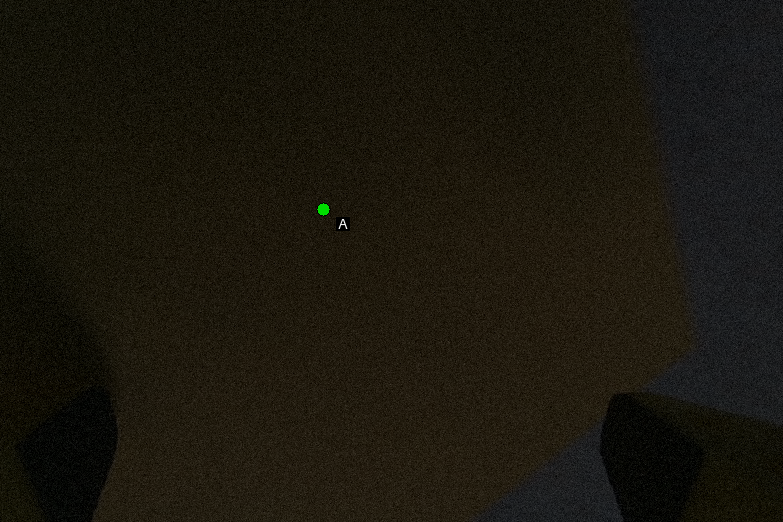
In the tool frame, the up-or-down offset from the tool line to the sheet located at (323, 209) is 29 mm up.
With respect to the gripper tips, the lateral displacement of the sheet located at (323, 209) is 7 mm left.
